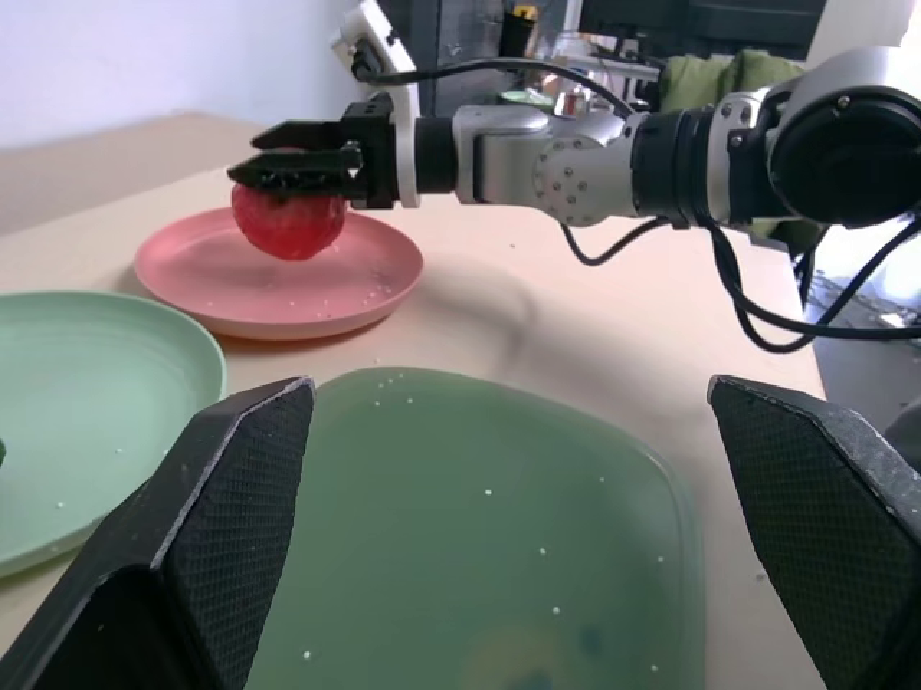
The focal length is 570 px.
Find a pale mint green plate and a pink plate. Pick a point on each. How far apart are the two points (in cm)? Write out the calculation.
Pale mint green plate: at (107, 374), depth ≈ 30.1 cm
Pink plate: at (199, 265), depth ≈ 40.9 cm
Offset in the image plane ≈ 7.4 cm
Depth offset = 40.9 - 30.1 = 10.8 cm
Distance = √(offset in the image plane² + depth offset²) = √(7.4² + 10.8²) = 13.1 cm
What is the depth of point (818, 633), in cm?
7.2
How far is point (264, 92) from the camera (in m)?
0.926
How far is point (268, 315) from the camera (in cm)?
36.6
